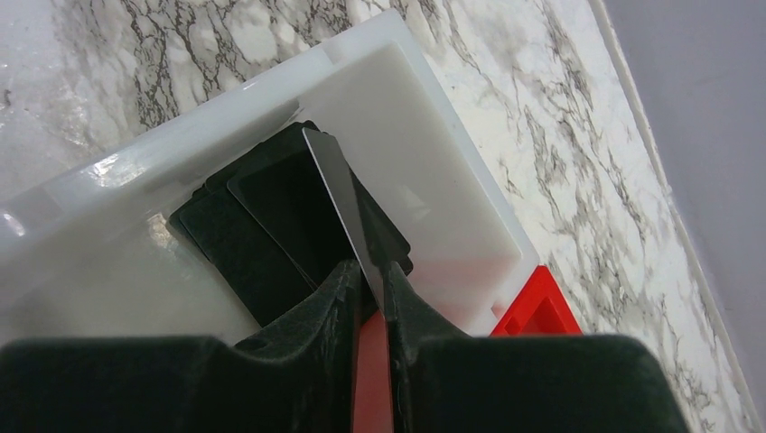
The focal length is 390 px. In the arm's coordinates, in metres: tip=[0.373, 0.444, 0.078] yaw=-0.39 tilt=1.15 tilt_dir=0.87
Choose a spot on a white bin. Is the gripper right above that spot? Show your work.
White bin: at (105, 277)
Going straight down, the gripper lands at: (313, 274)
Offset right in the picture ≈ -0.085 m
Offset up in the picture ≈ -0.003 m
Picture right, in the arm's axes = (cos(yaw), sin(yaw)) = (cos(-0.39), sin(-0.39)) = (0.925, -0.380)
Picture up, in the arm's axes = (-sin(yaw), cos(yaw)) = (0.380, 0.925)
Move = offset right · picture right + offset up · picture up = -0.085 · (0.925, -0.380) + (-0.003) · (0.380, 0.925) = (-0.080, 0.030) m
Target = tip + move = (0.373, 0.444) + (-0.080, 0.030) = (0.293, 0.474) m
Length of the move = √((-0.080)² + 0.030²) = 0.085 m
Lined up (within 0.02 m)? 0.085 ≥ 0.02, so no
